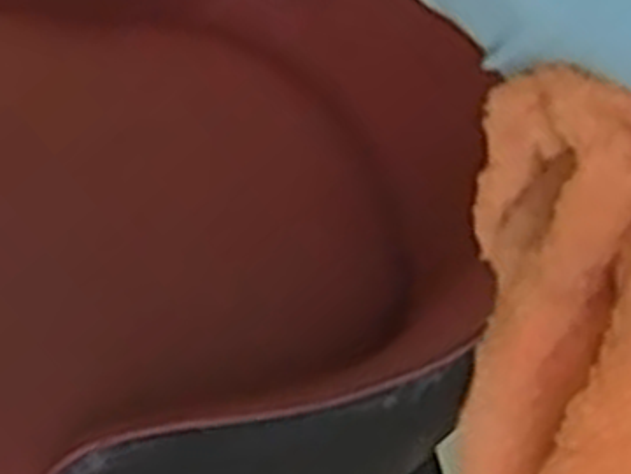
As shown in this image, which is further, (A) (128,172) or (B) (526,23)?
(A) (128,172)

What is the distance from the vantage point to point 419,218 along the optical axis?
35.82 inches

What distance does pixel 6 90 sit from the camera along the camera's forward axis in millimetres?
980

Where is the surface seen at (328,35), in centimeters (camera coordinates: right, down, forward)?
(0.9, -14.7, 93.1)

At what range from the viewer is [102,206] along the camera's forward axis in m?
0.97

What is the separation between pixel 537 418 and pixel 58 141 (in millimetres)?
676

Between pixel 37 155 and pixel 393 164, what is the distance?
27.6cm

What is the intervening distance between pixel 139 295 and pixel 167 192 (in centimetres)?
8.3

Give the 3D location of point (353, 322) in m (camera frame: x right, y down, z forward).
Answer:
(0.025, 0.060, 0.906)

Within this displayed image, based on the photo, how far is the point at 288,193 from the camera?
37.45 inches

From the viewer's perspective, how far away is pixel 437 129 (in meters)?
0.90

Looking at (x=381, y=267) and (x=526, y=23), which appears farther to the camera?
(x=381, y=267)

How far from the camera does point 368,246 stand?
0.92 metres

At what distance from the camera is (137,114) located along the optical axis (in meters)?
0.98

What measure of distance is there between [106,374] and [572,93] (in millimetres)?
646

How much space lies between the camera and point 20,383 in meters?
0.88

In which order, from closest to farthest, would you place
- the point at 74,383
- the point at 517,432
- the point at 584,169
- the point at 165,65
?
the point at 584,169, the point at 517,432, the point at 74,383, the point at 165,65

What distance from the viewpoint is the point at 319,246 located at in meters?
0.94

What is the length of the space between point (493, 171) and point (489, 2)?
0.05 meters

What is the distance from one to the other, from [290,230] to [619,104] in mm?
634

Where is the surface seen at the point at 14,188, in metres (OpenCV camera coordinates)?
(-0.234, -0.038, 0.965)

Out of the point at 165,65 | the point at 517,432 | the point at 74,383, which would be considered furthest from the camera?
the point at 165,65

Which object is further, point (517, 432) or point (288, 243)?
point (288, 243)
